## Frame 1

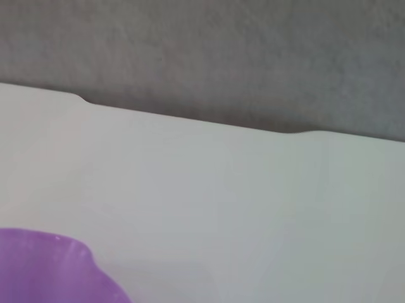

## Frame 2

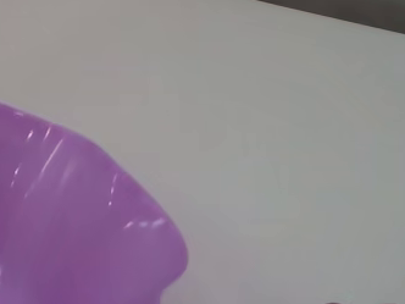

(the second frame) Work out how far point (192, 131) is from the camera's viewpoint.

16.2 in.

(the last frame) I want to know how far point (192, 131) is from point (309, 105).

3.1 in.

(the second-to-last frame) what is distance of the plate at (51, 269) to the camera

11.4 in.

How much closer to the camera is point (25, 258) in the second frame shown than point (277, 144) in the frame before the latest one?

9.3 in.

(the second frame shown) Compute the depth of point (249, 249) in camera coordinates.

12.7 in.

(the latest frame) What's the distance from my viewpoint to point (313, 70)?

19.1 in.

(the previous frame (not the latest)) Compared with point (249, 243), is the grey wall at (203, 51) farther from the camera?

Yes.

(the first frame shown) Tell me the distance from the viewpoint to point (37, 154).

19.9 in.

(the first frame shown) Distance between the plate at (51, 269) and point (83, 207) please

5.0 in.

